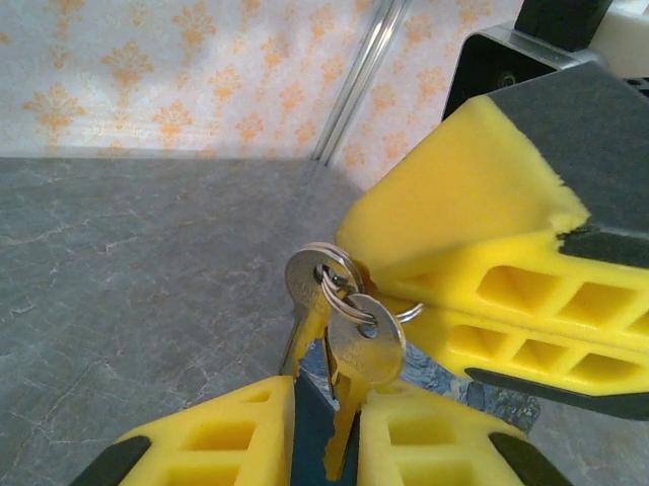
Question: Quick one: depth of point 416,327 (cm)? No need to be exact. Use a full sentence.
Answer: From where the picture was taken, point 416,327 is about 7 centimeters away.

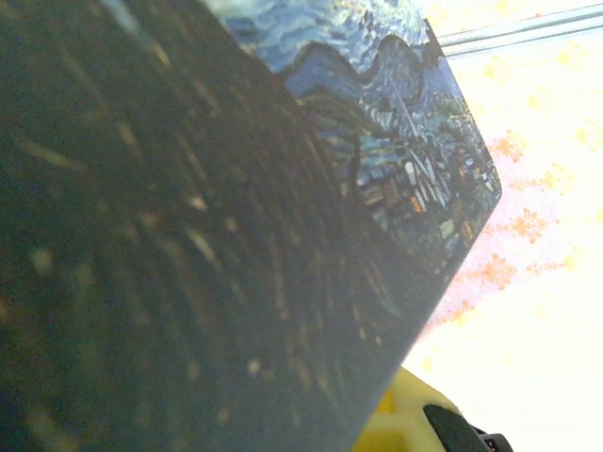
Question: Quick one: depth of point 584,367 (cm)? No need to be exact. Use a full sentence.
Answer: From where the picture was taken, point 584,367 is about 57 centimeters away.

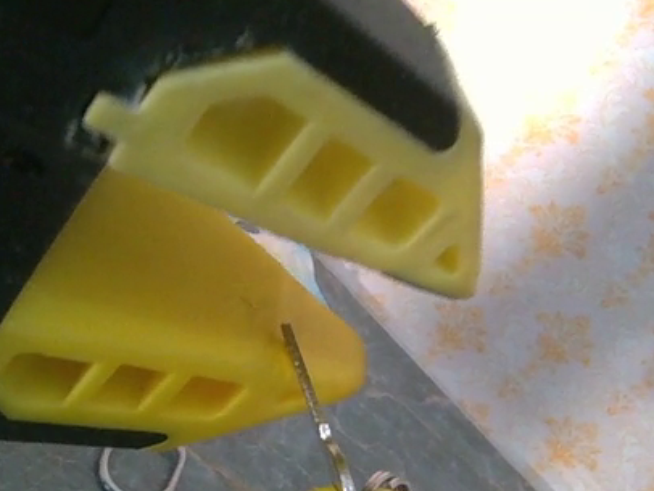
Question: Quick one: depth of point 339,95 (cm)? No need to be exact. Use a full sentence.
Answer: From where the picture was taken, point 339,95 is about 6 centimeters away.

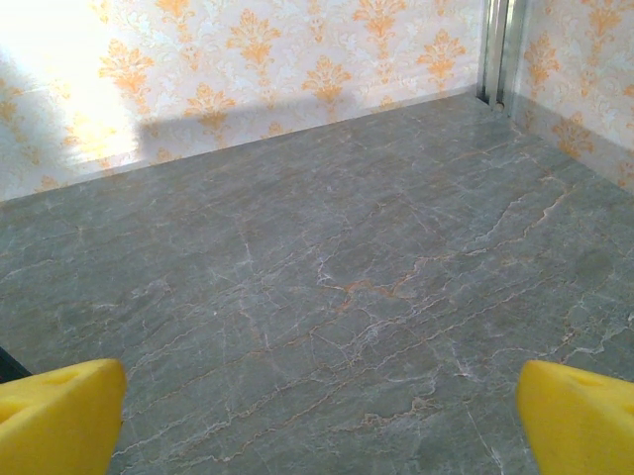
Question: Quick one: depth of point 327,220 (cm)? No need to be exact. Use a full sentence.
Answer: From where the picture was taken, point 327,220 is about 30 centimeters away.

